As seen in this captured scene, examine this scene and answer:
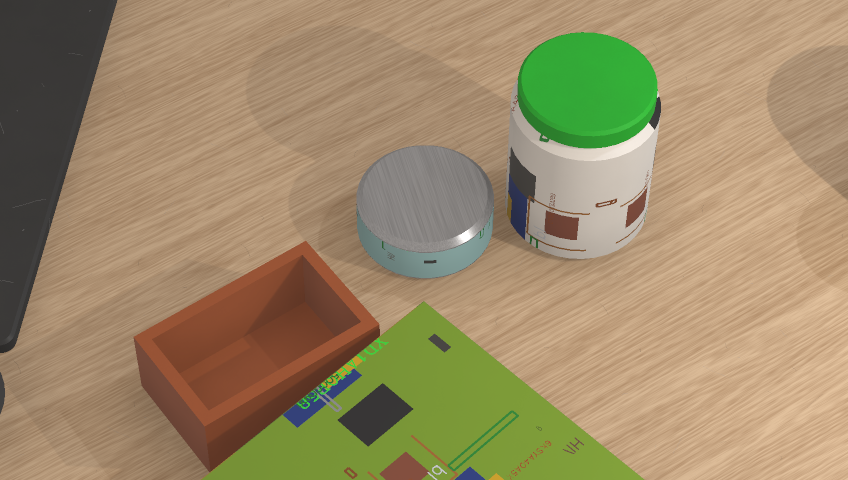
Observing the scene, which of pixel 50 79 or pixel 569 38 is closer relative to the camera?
pixel 569 38

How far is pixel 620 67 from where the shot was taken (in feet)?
4.258

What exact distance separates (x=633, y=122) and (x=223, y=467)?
1.017ft

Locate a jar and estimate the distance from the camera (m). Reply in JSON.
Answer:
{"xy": [581, 145], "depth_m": 1.274}

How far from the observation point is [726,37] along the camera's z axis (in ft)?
4.849

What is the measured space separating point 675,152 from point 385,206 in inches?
8.02

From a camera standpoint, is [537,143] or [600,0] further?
[600,0]

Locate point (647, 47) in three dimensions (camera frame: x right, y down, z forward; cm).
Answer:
(15.0, -12.9, 147.2)

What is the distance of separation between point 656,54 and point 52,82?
1.316 feet

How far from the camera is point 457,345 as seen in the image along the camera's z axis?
1253 mm

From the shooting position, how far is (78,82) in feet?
4.700

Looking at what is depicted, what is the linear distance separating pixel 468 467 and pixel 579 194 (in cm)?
19.5

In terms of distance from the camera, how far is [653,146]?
131.0 centimetres

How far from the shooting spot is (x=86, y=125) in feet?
4.677

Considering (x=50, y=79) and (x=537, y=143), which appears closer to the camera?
(x=537, y=143)

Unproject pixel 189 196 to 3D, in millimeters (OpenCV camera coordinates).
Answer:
(-149, -28, 1389)

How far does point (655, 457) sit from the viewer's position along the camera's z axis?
50.06 inches

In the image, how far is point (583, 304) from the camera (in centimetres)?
133.9
